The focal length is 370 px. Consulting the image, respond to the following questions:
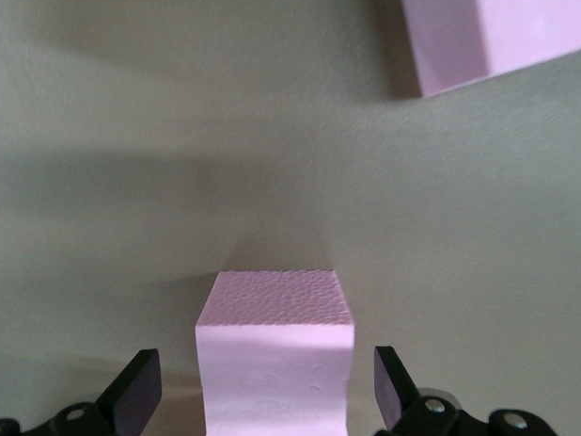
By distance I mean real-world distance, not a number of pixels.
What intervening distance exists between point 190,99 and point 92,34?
0.174ft

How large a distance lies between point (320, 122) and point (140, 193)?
0.318 ft

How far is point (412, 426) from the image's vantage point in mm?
94

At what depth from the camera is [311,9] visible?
167 mm

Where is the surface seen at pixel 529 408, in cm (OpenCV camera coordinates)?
(14.0, 11.1, 20.8)

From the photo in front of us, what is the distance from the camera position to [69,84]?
0.571 ft

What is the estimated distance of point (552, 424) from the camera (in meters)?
0.21

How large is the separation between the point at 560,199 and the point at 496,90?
66mm

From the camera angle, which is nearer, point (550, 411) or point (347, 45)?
point (347, 45)

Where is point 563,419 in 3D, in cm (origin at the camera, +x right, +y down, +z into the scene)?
(16.0, 11.8, 21.0)

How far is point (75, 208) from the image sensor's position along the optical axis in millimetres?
186

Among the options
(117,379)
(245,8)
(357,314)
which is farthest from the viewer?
(357,314)

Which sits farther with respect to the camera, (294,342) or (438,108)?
(438,108)

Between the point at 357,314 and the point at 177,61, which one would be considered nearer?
the point at 177,61

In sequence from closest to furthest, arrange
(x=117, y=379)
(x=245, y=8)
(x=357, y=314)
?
(x=117, y=379), (x=245, y=8), (x=357, y=314)

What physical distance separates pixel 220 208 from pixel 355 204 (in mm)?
69

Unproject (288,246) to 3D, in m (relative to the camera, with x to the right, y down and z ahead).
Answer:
(-0.001, 0.015, 0.190)

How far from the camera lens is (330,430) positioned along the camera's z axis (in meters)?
0.14

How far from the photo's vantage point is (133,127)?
0.18 meters

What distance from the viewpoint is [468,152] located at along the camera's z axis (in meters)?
0.18

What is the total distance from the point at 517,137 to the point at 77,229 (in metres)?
0.23

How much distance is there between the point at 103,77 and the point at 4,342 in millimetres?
156

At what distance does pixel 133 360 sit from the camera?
0.14 m
